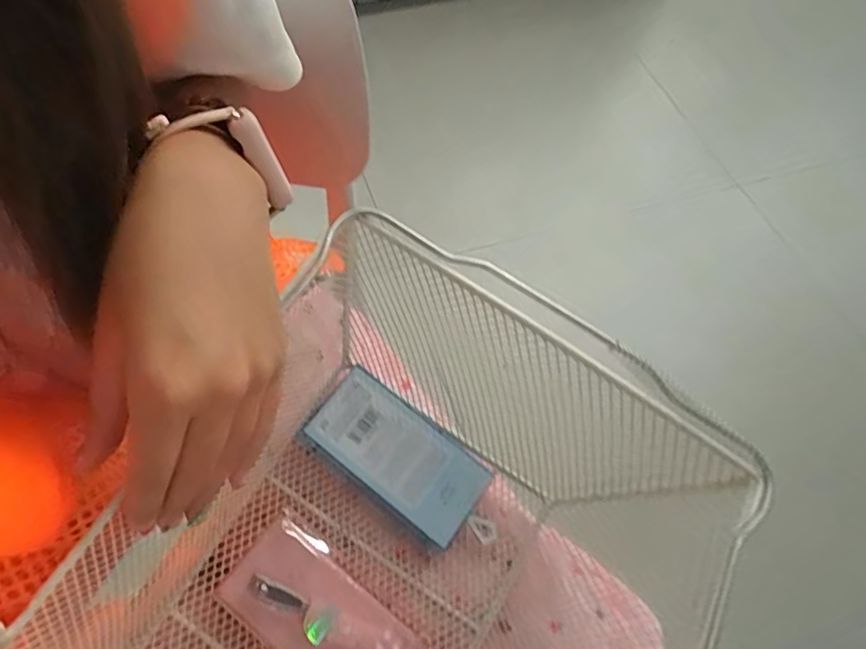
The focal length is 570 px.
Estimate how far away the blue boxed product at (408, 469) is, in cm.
38.9
